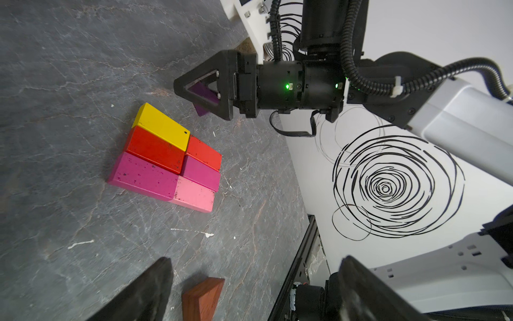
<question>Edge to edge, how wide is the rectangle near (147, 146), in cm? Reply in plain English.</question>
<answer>For the rectangle near (147, 146), the width is 2.9 centimetres.</answer>
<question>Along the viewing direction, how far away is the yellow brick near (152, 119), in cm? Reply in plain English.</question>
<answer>The yellow brick near (152, 119) lies at roughly 20.3 centimetres from the camera.</answer>
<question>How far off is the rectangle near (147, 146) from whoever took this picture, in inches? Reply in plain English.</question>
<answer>Relative to the camera, the rectangle near (147, 146) sits at a depth of 7.5 inches.</answer>
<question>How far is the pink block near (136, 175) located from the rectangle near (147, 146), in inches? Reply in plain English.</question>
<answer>The pink block near (136, 175) and the rectangle near (147, 146) are 1.3 inches apart.</answer>
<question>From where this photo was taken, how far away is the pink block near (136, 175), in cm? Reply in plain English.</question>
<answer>From the lens, the pink block near (136, 175) is about 17.6 centimetres away.</answer>
